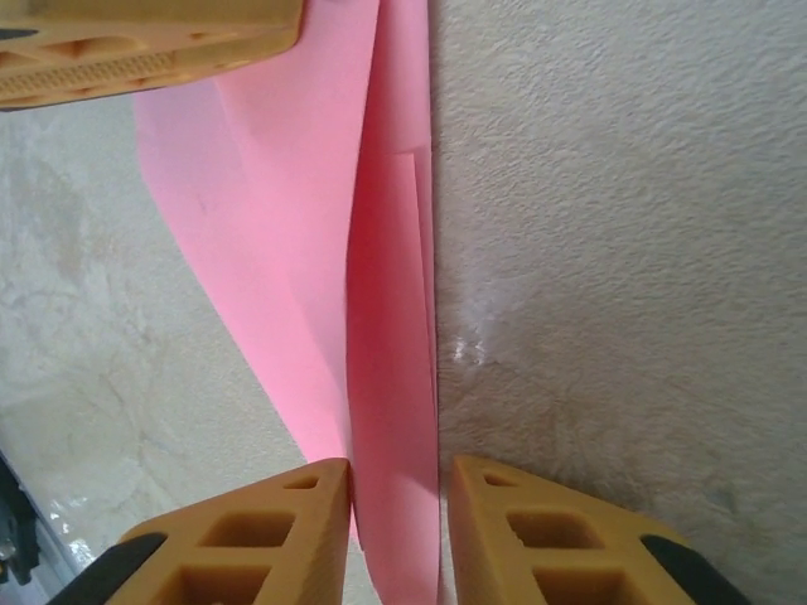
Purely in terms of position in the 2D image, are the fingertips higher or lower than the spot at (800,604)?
The fingertips are higher in the 2D image.
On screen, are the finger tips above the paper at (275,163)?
No.
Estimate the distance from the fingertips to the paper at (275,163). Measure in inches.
Around 2.7 in to the paper at (275,163).
